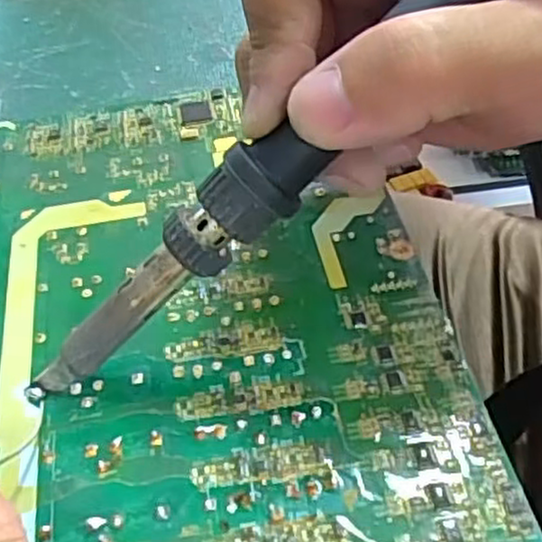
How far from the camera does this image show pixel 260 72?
0.549 feet

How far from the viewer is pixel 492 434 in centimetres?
19.3

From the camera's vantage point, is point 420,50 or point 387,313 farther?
point 387,313

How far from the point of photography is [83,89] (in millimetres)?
344

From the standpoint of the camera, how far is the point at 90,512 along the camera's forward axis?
0.181 m

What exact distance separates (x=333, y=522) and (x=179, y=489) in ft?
0.125

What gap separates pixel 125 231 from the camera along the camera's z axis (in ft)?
0.787

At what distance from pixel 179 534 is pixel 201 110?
0.519 feet

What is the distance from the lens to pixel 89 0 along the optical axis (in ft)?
1.309

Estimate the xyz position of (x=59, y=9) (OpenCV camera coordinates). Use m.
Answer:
(-0.121, -0.150, 0.390)

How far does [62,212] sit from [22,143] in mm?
44

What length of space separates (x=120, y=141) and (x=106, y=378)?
0.104 meters

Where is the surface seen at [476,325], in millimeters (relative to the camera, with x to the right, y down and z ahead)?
(142, 36, 520)

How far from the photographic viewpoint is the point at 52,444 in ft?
0.629

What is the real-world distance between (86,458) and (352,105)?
0.370 ft

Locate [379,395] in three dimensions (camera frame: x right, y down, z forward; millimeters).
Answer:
(29, 33, 200)

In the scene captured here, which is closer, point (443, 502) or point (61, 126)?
point (443, 502)

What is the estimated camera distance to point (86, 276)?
0.226 m

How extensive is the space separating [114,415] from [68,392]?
1.5 cm

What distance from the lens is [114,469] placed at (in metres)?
0.188

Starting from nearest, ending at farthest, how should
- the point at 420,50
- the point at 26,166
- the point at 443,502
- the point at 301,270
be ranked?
the point at 420,50, the point at 443,502, the point at 301,270, the point at 26,166

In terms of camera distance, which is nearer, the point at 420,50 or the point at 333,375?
the point at 420,50

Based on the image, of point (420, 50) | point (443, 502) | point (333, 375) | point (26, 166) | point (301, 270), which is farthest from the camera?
point (26, 166)
